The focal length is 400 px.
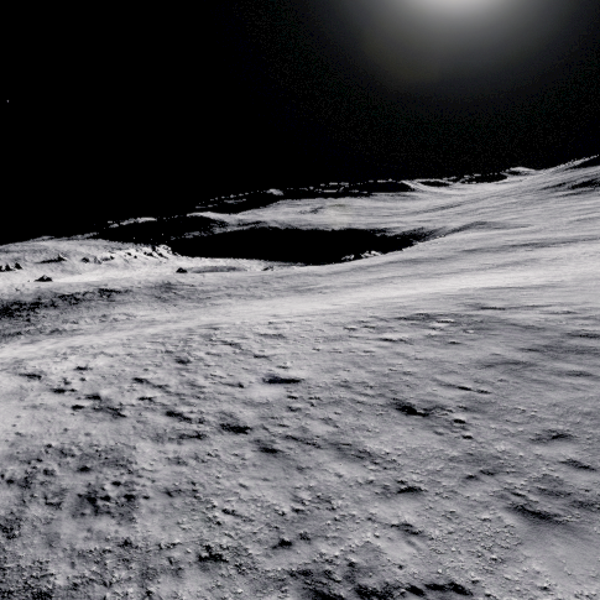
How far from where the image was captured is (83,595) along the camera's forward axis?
22.6ft

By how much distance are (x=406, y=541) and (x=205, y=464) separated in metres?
5.03

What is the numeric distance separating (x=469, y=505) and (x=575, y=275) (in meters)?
26.4

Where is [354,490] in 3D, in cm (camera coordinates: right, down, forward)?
(116, 405, 853)

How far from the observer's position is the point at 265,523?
7.95 metres

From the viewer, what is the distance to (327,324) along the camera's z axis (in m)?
21.2

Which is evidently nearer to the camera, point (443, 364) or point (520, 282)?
point (443, 364)

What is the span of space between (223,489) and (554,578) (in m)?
6.33

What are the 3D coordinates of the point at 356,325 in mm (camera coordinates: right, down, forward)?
(2882, 1317, 19950)

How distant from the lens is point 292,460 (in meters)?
9.72

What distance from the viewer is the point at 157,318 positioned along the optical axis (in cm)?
4336

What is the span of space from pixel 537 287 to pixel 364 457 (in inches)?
795

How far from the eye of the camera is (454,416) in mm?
10757

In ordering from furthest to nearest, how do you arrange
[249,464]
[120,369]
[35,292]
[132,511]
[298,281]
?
[35,292] > [298,281] > [120,369] > [249,464] > [132,511]

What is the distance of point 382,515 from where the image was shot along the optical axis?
780 centimetres

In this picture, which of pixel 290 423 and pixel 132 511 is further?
pixel 290 423

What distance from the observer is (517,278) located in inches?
1197

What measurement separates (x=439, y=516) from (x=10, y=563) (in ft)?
26.6

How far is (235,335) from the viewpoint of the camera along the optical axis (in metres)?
21.1

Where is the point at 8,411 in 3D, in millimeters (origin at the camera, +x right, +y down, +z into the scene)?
(-10070, 3845, 14019)

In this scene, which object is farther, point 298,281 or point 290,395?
point 298,281

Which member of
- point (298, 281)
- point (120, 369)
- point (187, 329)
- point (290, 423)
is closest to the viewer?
point (290, 423)

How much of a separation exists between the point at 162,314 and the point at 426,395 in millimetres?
39187
